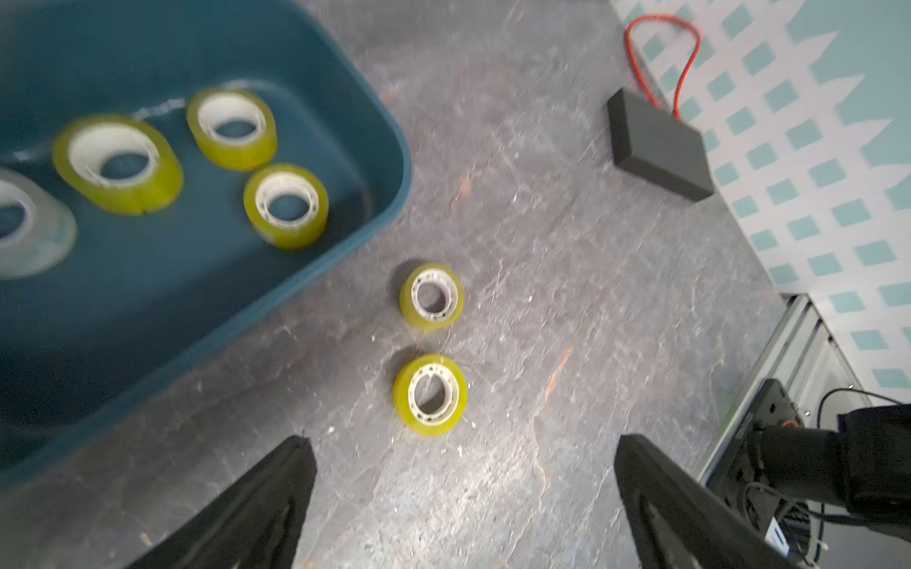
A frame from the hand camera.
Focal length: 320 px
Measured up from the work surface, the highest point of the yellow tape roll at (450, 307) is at 2 cm.
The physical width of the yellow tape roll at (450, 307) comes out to 5 cm.
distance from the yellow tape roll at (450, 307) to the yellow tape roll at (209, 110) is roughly 20 cm
